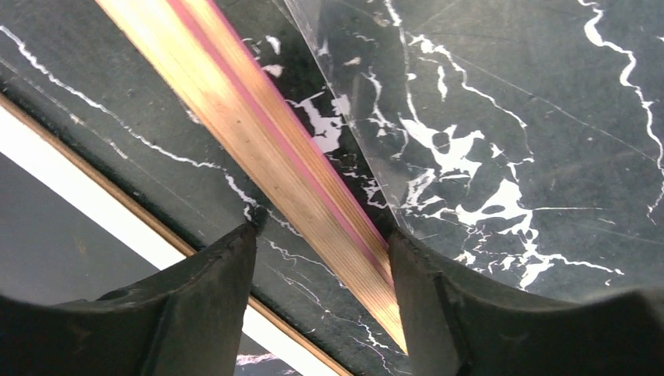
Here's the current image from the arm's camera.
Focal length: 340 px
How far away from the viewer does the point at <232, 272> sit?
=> Approx. 11.3cm
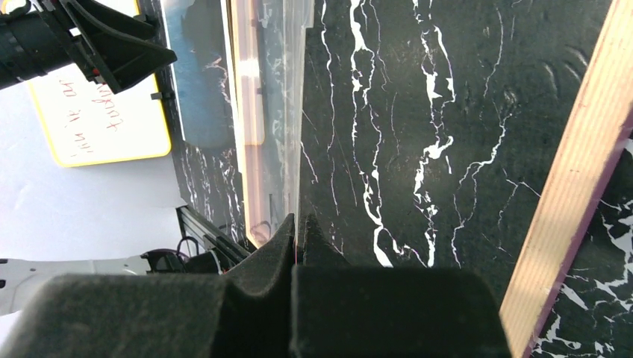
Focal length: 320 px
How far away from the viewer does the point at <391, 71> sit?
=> Approx. 21.5cm
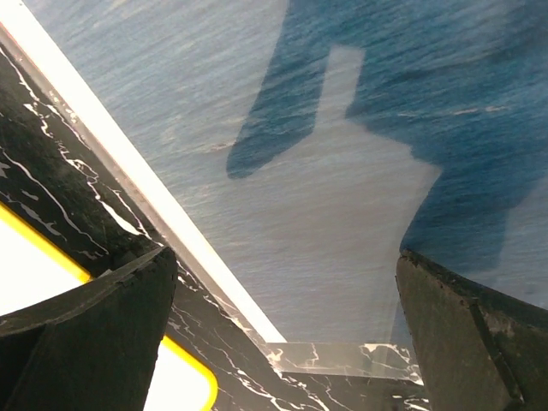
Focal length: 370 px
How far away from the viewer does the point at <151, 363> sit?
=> Approx. 12.2cm
